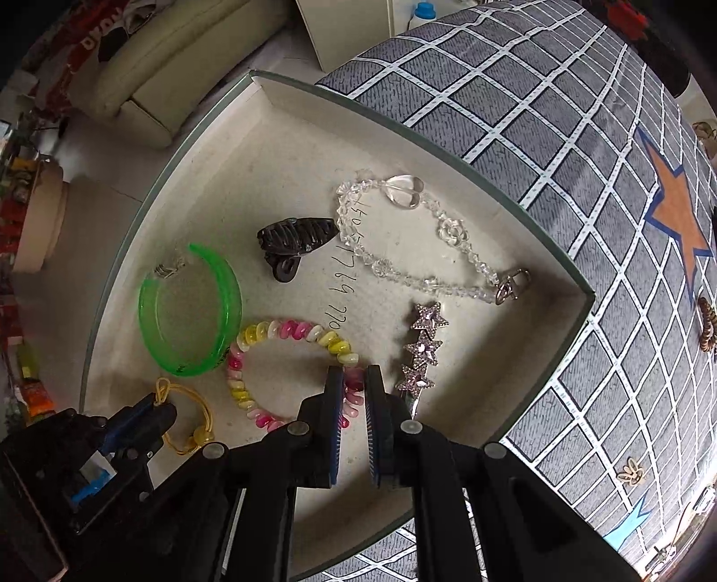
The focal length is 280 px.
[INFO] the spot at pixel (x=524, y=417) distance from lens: 0.12 m
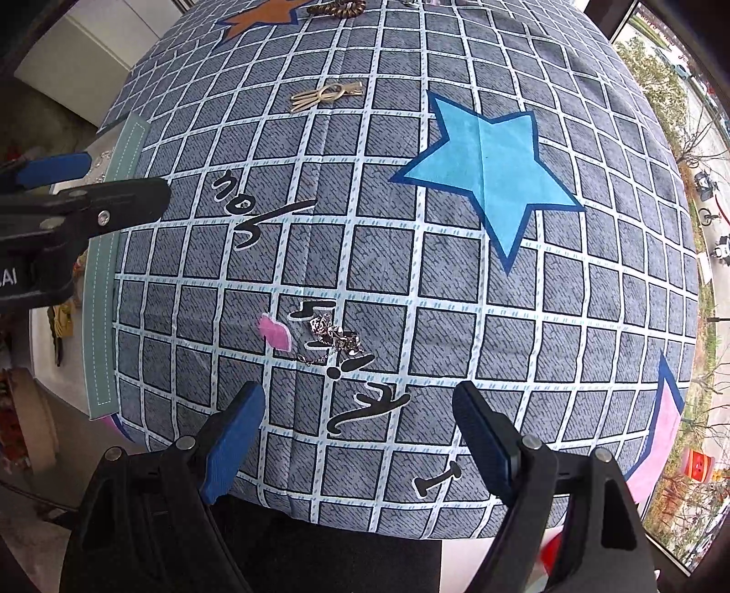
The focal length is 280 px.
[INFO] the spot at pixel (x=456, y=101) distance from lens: 0.19 m
